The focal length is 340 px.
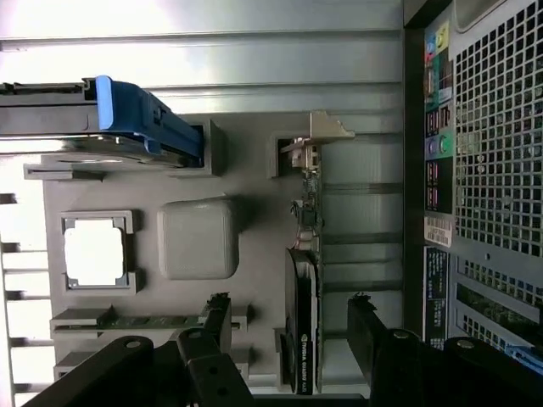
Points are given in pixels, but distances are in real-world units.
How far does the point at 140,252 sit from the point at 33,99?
0.562 feet

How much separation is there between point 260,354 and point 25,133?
227 mm

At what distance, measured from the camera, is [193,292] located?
266 mm

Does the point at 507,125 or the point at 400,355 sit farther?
the point at 507,125

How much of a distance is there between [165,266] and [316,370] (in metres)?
0.123

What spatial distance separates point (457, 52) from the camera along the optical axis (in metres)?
0.201

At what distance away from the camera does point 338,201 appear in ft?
0.874

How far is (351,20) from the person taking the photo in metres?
0.255

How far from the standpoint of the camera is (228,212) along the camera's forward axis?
12.3cm

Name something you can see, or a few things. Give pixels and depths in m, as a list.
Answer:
- grey holder tray [255, 181]: 0.261 m
- gpu [305, 281]: 0.190 m
- perforated computer case [501, 127]: 0.168 m
- CPU [96, 255]: 0.249 m
- RAM stick [145, 322]: 0.254 m
- blue-caddied hard drive [128, 111]: 0.107 m

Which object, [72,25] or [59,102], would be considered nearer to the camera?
[59,102]

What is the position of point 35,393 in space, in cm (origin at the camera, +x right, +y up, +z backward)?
(-20.0, -15.8, -28.1)

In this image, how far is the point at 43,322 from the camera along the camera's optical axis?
10.88 inches

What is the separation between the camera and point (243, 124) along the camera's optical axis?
259 mm

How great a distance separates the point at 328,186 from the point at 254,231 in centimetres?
6.9

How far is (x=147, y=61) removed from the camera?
0.854 ft

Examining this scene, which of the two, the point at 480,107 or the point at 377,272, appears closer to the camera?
the point at 480,107

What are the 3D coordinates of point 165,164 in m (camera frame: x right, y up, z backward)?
(-0.063, 0.026, -0.199)
